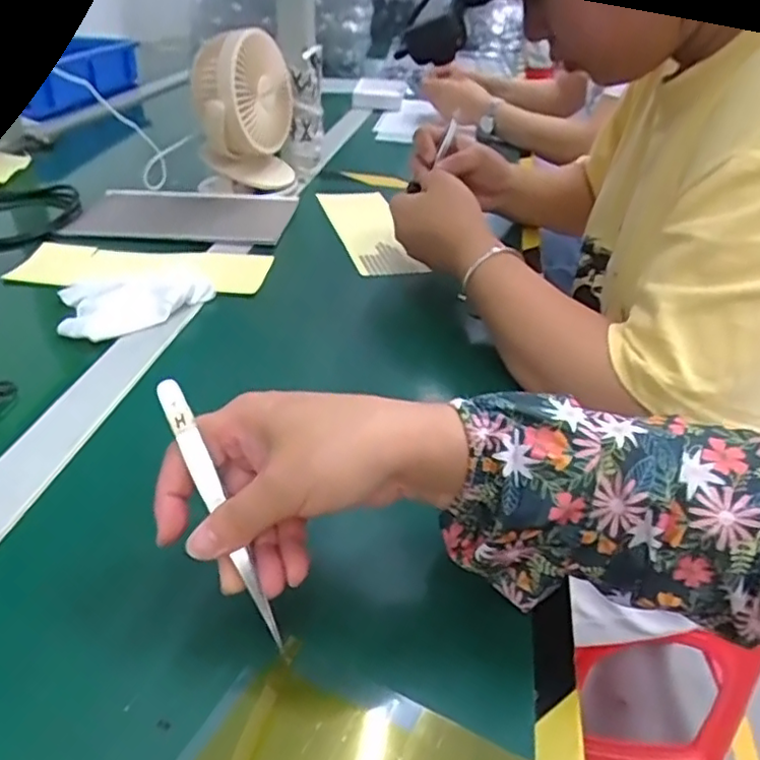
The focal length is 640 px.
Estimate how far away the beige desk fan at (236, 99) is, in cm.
76.9
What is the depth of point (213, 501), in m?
0.291
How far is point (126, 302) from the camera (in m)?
0.532
